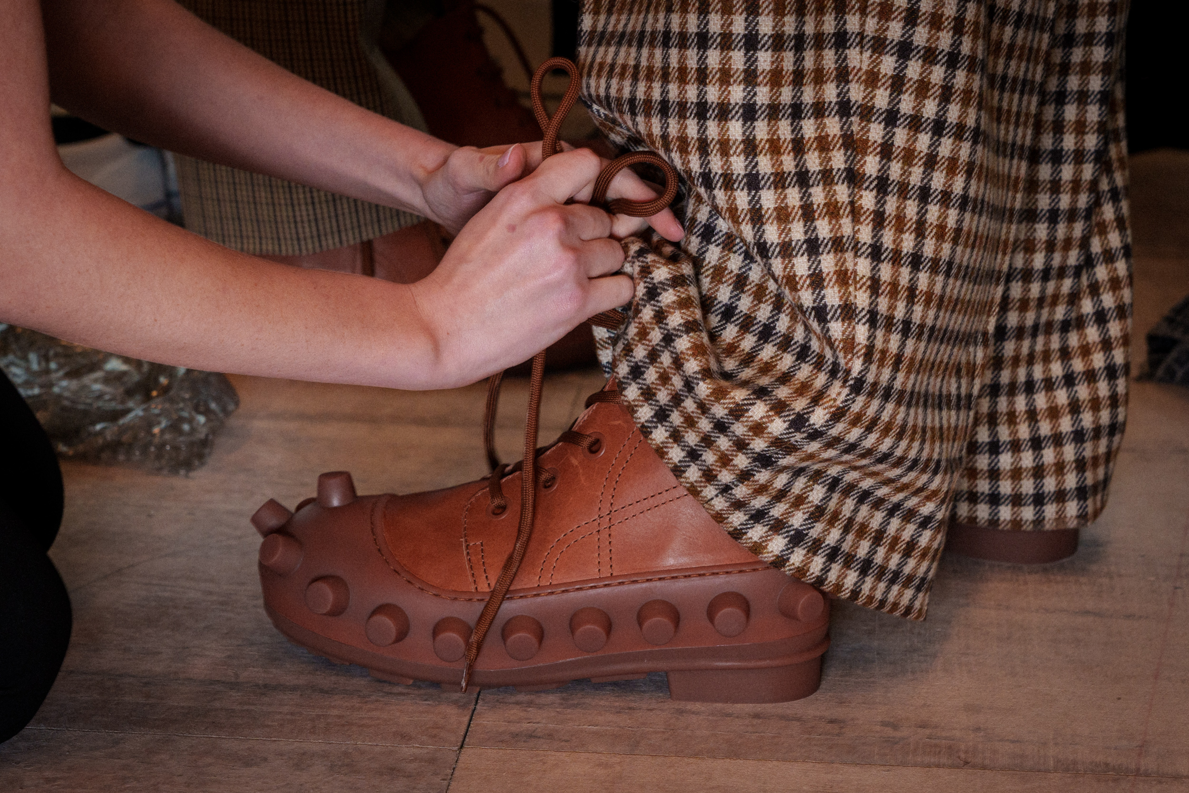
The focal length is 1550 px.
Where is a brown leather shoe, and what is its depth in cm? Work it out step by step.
Location: (561, 590)
Opposite edges: (262, 552), (828, 609)
Apparent span = sqrt((828 - 262)^2 + (609 - 552)^2) = 569 px
Physical span ≈ 30.0 cm
Distance from the camera = focal length * physical span / apparent span = 1550 * 30.0 / 569 = 81.7 cm
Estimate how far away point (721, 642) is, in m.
0.807
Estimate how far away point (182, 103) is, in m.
0.856
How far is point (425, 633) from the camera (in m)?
0.820
